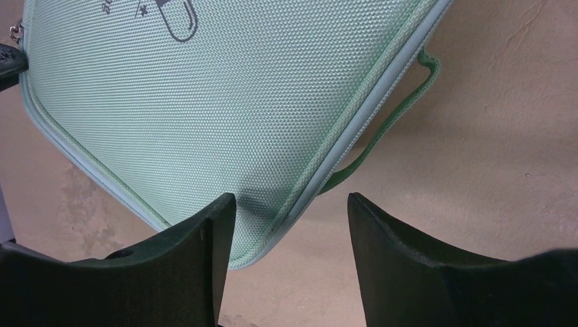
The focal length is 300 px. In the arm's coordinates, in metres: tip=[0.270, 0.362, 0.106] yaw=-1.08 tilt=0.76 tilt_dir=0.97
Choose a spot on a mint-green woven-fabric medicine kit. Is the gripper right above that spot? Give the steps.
Mint-green woven-fabric medicine kit: at (201, 99)
Going straight down, the gripper lands at: (291, 198)
Offset right in the picture ≈ -0.041 m
Offset up in the picture ≈ 0.049 m
Picture right, in the arm's axes = (cos(yaw), sin(yaw)) = (cos(-1.08), sin(-1.08)) = (0.471, -0.882)
Picture up, in the arm's axes = (-sin(yaw), cos(yaw)) = (0.882, 0.471)
Move = offset right × picture right + offset up × picture up = -0.041 × (0.471, -0.882) + 0.049 × (0.882, 0.471) = (0.024, 0.059) m
Goal = tip + move = (0.270, 0.362) + (0.024, 0.059) = (0.294, 0.421) m
Length of the move = √(0.024² + 0.059²) = 0.064 m
Lined up (within 0.02 m)? 0.064 ≥ 0.02, so no
